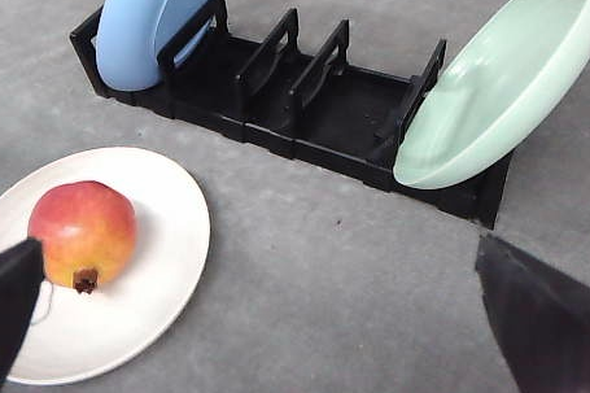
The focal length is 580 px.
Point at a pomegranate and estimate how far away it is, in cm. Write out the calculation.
Pixel: (83, 235)
Endpoints: (64, 184), (107, 282)
Size in the image = sqrt((107 - 64)^2 + (282 - 184)^2) = 107 px
Actual size: about 7.8 cm
Depth = focal length * actual size / size in the image = 580 * 7.8 / 107 = 42.3 cm
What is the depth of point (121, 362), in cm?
38.6
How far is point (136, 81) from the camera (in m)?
0.528
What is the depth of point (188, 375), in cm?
39.5
